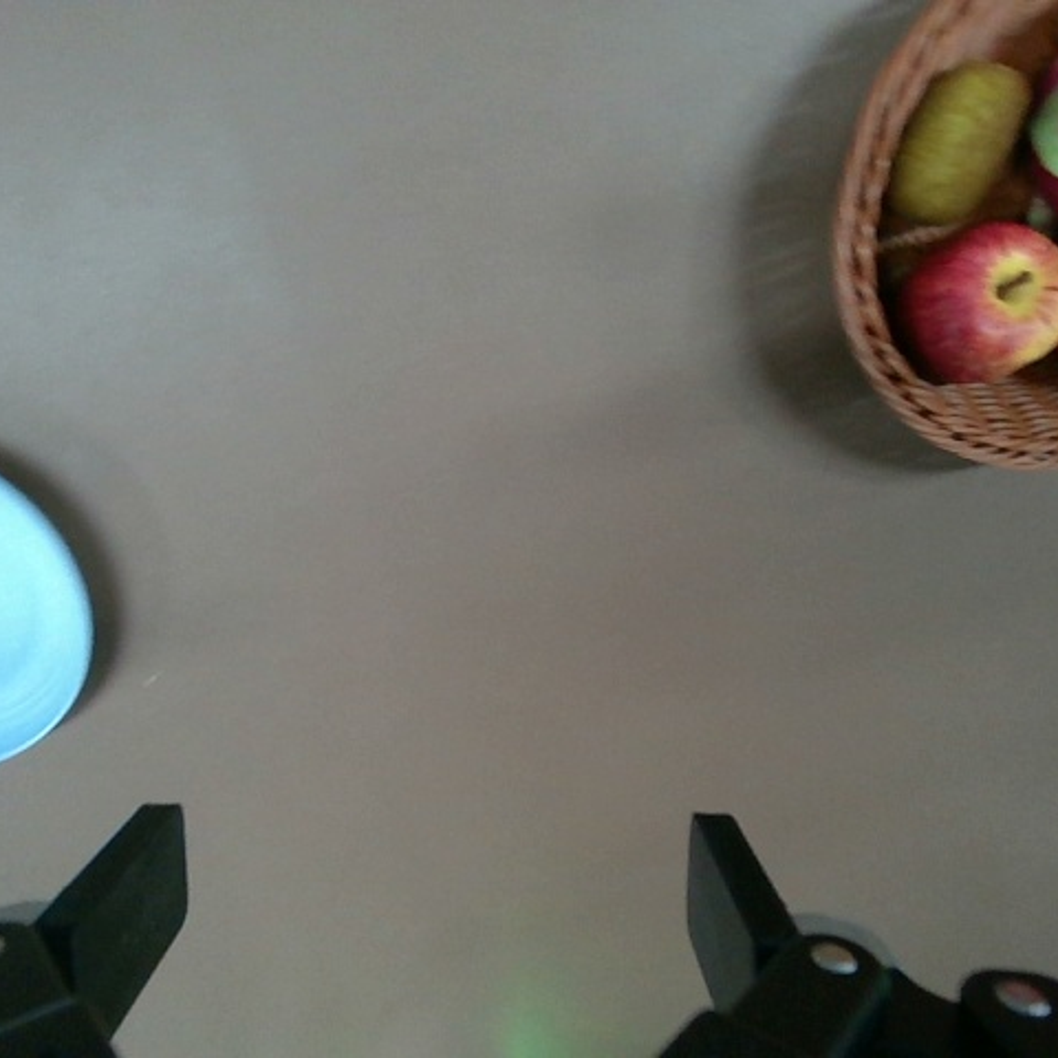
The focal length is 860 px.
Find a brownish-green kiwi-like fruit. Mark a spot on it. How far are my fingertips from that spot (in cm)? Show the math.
Where the fingertips would meet: pixel (438, 861), depth: about 16.4 cm
Brownish-green kiwi-like fruit: pixel (966, 122), depth: about 36.2 cm
Ahead = object depth - fingertip depth = 36.2 - 16.4 = 19.8 cm
Right of the fingertips: about 21.3 cm
Down from the fingertips: about -24.0 cm
Distance = sqrt(ahead^2 + right^2 + down^2) = sqrt(19.8^2 + 21.3^2 + (-24.0)^2) = 37.7 cm
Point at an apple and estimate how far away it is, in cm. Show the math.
Pixel: (986, 307)
Edge pixels: (955, 238), (1022, 364)
Size in the image = sqrt((1022 - 955)^2 + (364 - 238)^2) = 143 px
True size: about 6.5 cm
Distance from the camera = focal length * true size / size in the image = 860 * 6.5 / 143 = 39.1 cm
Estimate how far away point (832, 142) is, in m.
0.425
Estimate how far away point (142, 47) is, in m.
0.397
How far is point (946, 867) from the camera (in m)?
0.583
